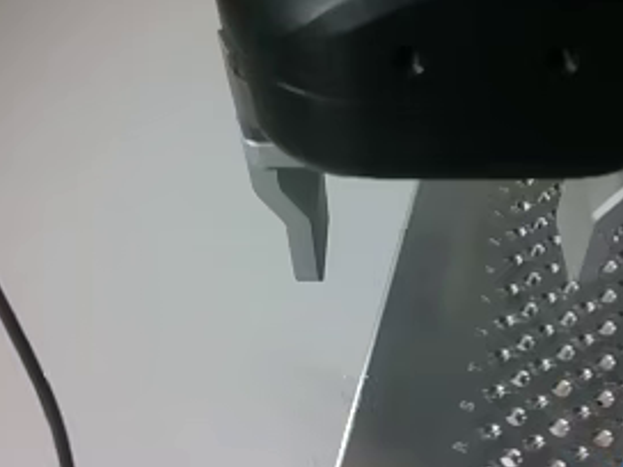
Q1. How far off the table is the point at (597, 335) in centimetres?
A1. 0.0 centimeters

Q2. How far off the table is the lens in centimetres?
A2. 30.2 centimeters

